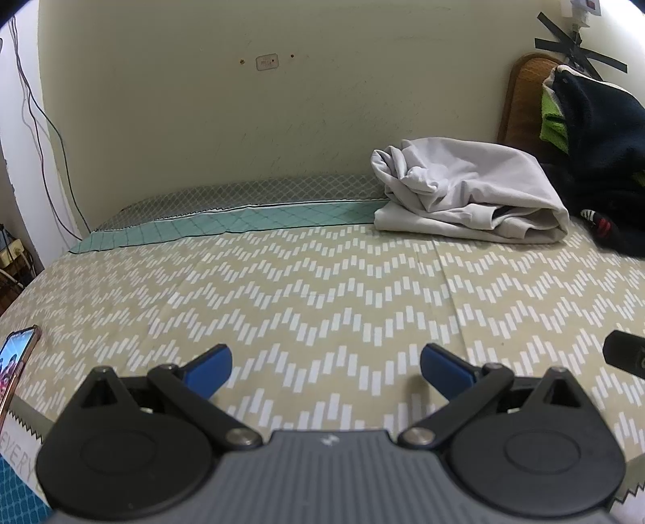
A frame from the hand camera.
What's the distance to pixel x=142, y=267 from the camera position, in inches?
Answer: 12.5in
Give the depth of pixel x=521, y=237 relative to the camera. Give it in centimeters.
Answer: 22.7cm
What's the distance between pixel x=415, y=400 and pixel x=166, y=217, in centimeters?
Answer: 48.0cm
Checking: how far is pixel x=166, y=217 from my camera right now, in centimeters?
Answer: 44.9cm
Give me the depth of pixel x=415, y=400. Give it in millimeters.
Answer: 132mm
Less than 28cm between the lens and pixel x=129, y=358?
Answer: yes
